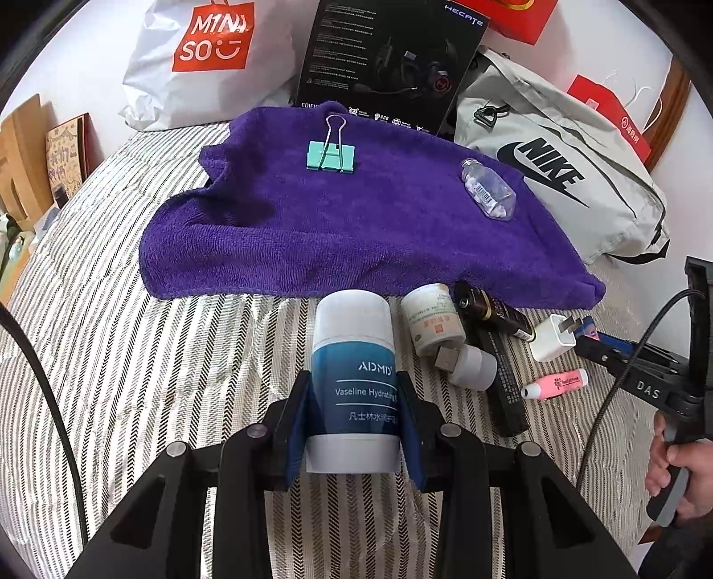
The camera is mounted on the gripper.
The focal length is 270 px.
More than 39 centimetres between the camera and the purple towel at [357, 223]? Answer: No.
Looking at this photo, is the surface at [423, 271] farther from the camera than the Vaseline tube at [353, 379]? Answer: Yes.
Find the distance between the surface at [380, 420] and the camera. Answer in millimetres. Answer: 85
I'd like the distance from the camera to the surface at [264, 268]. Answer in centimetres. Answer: 13.0
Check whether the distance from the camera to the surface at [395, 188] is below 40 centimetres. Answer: Yes.
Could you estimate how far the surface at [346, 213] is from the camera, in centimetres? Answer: 19.3
